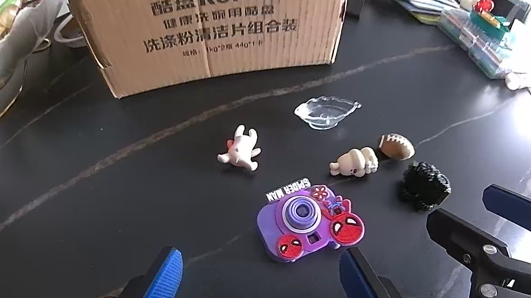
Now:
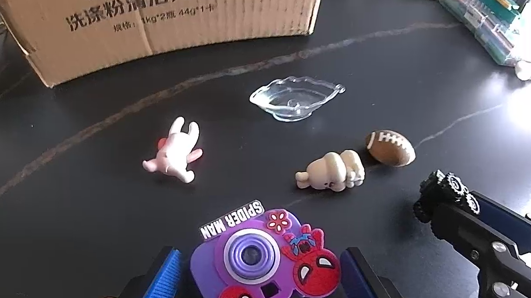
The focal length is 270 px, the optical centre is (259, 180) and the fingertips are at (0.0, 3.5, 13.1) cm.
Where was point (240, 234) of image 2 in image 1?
[295, 198]
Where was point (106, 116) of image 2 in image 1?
[177, 123]
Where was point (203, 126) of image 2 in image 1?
[259, 131]
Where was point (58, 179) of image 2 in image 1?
[134, 171]
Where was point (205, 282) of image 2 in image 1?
[268, 231]
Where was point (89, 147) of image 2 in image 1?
[162, 146]
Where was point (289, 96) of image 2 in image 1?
[321, 110]
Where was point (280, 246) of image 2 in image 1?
[321, 209]
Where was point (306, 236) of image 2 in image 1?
[339, 204]
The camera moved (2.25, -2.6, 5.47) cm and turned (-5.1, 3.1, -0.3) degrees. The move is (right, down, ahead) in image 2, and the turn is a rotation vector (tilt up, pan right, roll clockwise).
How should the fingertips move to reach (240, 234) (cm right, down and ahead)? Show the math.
Same point in image 1: (295, 198)
Lens distortion: small
Without the rotation = (295, 198) rotated by (5.1, -3.1, 0.3) degrees = (280, 174)
Parallax in y = 174 - 234 = -60 px
Pixels from centre = 174 - 180 = -6 px
Depth = (focal length · move down - pixels from centre · move ahead) / parallax = (270 · (-2.6) - (-6) · 5.47) / (-60) = (-702 - (-32.82)) / (-60) = -669.18 / (-60) = 11.2 cm
Right of the camera = (x - centre x) · depth / focal length = (240 - 259) · 11.2 / 270 = -0.8 cm
Down from the camera = (y - centre y) · depth / focal length = (234 - 180) · 11.2 / 270 = 2.2 cm
Offset = (right, down, depth) - fingertips = (-0.8, 2.2, 11.2) - (0.0, 3.5, 13.1) = (-0.8, -1.3, -1.9) cm
Between the fingers? maybe
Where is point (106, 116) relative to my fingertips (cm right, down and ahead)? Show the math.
Same point in image 1: (177, 123)
Lens distortion: too large to triangulate
Depth ≈ 16.6 cm
Right of the camera ≈ -10.9 cm
Down from the camera ≈ -4.5 cm
Offset = (right, down, depth) - fingertips = (-10.9, -4.5, 16.6) - (0.0, 3.5, 13.1) = (-10.9, -8.0, 3.5) cm
Between the fingers? no
